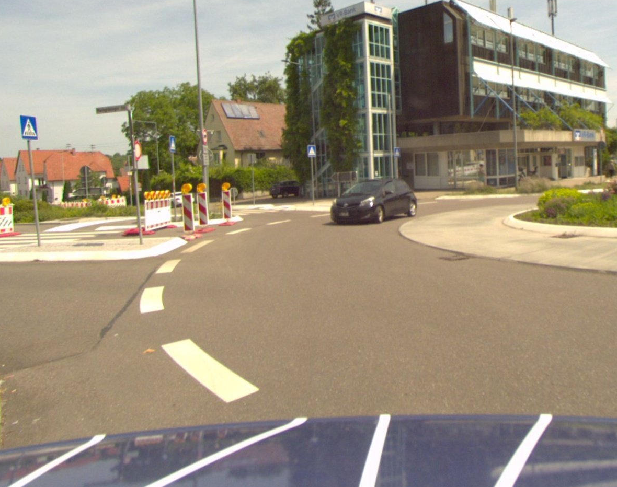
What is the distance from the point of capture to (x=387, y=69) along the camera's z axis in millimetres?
32795

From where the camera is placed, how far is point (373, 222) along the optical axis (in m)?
15.0

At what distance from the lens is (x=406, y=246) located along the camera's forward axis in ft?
34.0

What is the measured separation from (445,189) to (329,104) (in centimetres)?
1066

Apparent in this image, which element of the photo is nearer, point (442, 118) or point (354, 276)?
point (354, 276)

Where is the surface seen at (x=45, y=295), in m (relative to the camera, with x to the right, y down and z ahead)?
(-3.97, 0.74, 8.40)

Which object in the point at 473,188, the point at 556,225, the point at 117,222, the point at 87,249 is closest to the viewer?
the point at 556,225

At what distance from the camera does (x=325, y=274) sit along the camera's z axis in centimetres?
826

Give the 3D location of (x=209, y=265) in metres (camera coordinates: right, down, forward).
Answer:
(-1.84, 0.39, 10.00)

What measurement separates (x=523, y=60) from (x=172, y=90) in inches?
1920

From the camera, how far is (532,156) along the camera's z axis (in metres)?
34.1

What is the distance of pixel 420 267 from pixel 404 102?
29.3 metres

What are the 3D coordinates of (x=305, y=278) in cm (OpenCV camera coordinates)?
(3, 55, 805)

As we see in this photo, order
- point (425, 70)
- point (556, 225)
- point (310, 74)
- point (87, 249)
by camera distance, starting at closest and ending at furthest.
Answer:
point (556, 225) → point (87, 249) → point (425, 70) → point (310, 74)

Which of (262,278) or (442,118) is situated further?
(442,118)

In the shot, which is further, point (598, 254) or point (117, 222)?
point (117, 222)

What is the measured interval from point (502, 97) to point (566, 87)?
11698 mm

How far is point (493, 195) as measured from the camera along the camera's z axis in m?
26.1

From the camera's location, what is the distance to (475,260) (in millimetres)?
8089

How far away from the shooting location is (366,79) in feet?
105

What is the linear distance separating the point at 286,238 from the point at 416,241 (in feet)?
13.7

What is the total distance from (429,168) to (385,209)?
20617mm

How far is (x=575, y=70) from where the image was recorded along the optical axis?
142 feet
